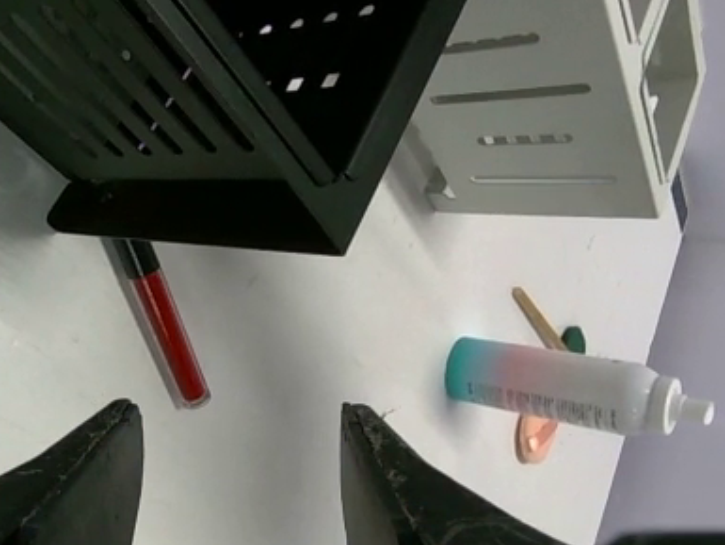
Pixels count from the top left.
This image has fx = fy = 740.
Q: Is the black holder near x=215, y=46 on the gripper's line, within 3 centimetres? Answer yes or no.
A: No
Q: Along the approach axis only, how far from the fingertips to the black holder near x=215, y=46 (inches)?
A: 1.9 inches
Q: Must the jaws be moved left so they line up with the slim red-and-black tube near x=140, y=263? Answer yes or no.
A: Yes
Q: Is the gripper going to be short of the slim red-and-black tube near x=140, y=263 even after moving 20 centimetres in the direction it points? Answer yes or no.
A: No
